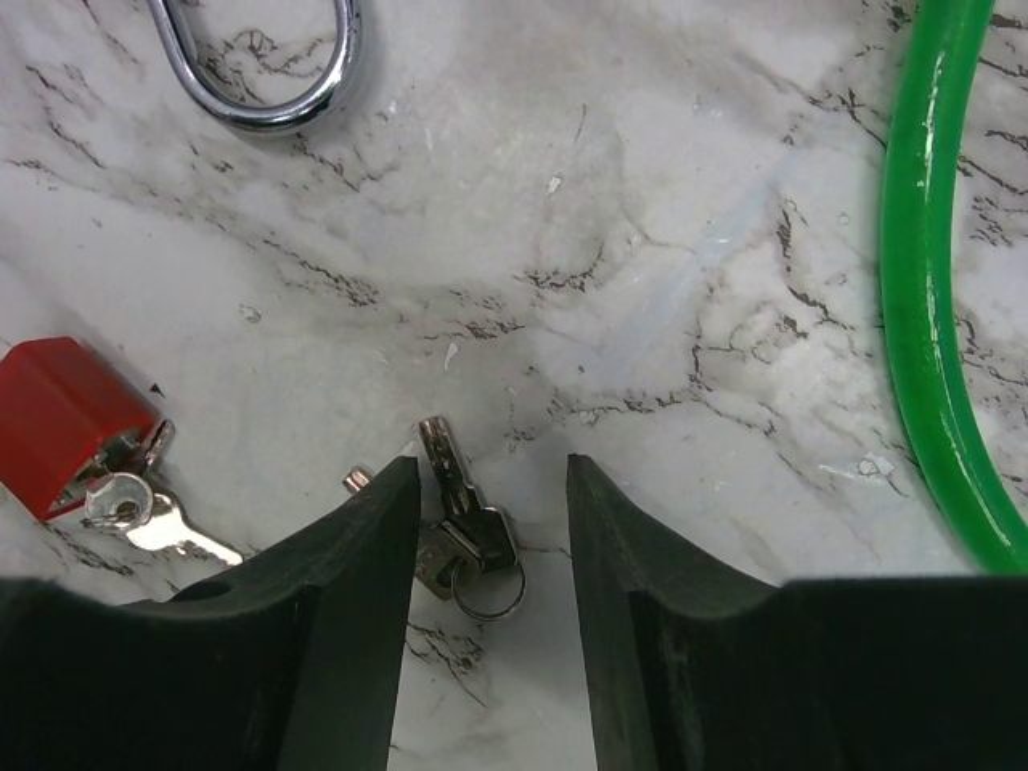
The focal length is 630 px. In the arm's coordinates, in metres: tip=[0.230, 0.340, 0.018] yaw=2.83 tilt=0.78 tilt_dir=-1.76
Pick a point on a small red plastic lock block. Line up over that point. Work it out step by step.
Small red plastic lock block: pixel (69, 413)
Going straight down, the gripper lands at: (496, 466)
Error right in the image: about -0.096 m
Error up in the image: about 0.015 m
Image right, in the arm's axes = (cos(yaw), sin(yaw)) = (cos(2.83), sin(2.83)) = (-0.952, 0.307)
Image up, in the arm's axes = (-sin(yaw), cos(yaw)) = (-0.307, -0.952)
Move = error right * image right + error up * image up = -0.096 * (-0.952, 0.307) + 0.015 * (-0.307, -0.952) = (0.087, -0.044) m
Goal = tip + move = (0.230, 0.340) + (0.087, -0.044) = (0.317, 0.296) m
Distance to move = sqrt(0.087^2 + (-0.044)^2) = 0.097 m
Lined up before moving (within 0.02 m)? 0.097 >= 0.02, so no
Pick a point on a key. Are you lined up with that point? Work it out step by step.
Key: pixel (122, 505)
Going straight down, the gripper lands at: (496, 466)
Error right in the image: about -0.092 m
Error up in the image: about -0.009 m
Image right, in the arm's axes = (cos(yaw), sin(yaw)) = (cos(2.83), sin(2.83)) = (-0.952, 0.307)
Image up, in the arm's axes = (-sin(yaw), cos(yaw)) = (-0.307, -0.952)
Move = error right * image right + error up * image up = -0.092 * (-0.952, 0.307) + (-0.009) * (-0.307, -0.952) = (0.090, -0.020) m
Goal = tip + move = (0.230, 0.340) + (0.090, -0.020) = (0.320, 0.320) m
Distance to move = sqrt(0.090^2 + (-0.020)^2) = 0.092 m
Lined up (within 0.02 m)? 0.092 >= 0.02, so no
